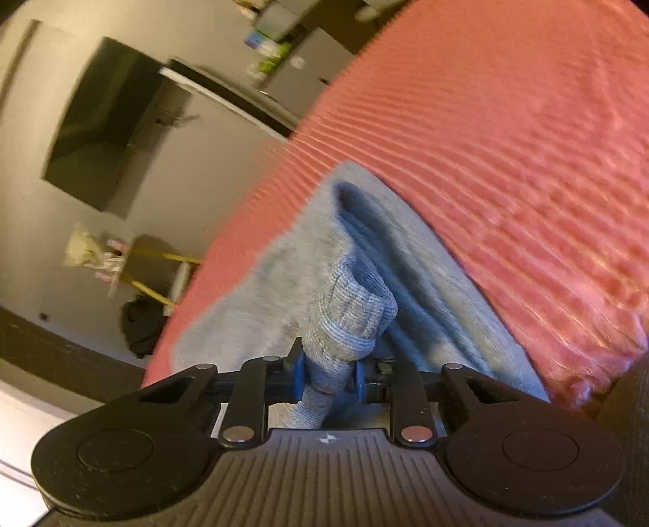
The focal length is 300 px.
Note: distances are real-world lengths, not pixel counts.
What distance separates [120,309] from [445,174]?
264.8 centimetres

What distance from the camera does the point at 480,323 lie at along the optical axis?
143mm

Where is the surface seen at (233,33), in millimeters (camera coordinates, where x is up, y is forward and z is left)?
(1310, 1170, 516)

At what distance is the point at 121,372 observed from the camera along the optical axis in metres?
2.483

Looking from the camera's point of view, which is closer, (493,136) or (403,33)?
(493,136)

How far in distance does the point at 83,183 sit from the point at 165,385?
6.827ft

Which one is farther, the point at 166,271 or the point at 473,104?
the point at 166,271

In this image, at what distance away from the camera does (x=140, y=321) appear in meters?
1.879

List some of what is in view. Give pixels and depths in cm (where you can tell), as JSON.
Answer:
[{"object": "small yellow-legged table", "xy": [125, 264]}, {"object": "ribbed waistband", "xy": [353, 312], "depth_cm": 11.5}, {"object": "wall-mounted black screen", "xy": [105, 134], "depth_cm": 126.5}, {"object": "pink blanket", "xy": [506, 142], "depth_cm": 17.7}, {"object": "pants", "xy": [284, 283]}]

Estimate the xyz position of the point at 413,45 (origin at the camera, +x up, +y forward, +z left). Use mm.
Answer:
(334, 329, -120)

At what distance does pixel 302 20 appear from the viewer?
99.2cm

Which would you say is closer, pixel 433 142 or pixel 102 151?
pixel 433 142

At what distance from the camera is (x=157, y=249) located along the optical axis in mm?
1913

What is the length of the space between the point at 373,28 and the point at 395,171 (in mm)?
1361

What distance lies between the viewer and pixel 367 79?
1.274 feet

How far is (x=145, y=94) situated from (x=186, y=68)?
353mm

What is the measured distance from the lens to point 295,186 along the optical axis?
41.5 cm

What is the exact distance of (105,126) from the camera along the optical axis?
1.238 metres
